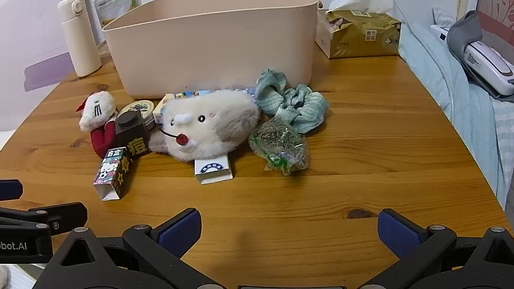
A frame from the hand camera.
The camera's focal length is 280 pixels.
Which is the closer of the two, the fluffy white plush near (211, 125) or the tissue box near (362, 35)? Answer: The fluffy white plush, it seems.
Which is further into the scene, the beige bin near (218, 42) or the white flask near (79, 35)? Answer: The white flask sits farther back.
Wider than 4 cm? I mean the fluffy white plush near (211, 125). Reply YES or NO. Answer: YES
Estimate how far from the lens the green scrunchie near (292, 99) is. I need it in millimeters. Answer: Roughly 313 mm.
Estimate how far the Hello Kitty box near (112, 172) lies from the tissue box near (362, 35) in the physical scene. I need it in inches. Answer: Best guess: 15.9 in.
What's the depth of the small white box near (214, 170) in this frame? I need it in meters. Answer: Around 0.238 m.
